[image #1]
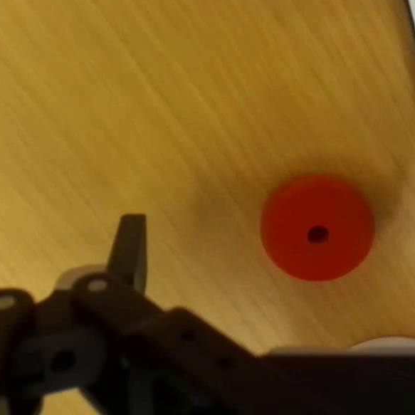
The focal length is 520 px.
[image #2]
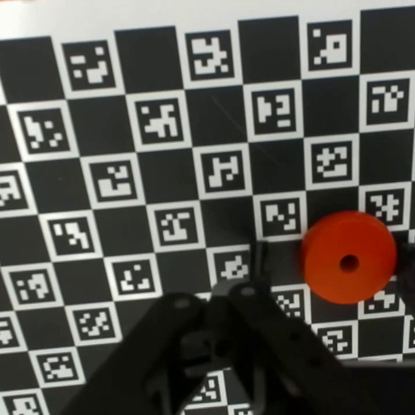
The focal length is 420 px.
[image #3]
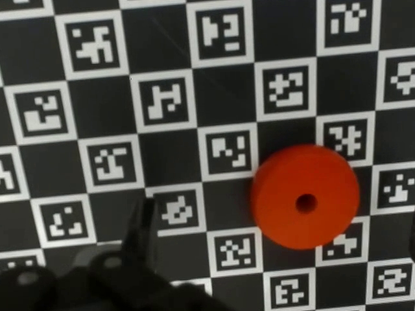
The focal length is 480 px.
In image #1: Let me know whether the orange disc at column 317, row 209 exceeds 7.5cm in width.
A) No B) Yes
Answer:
A)
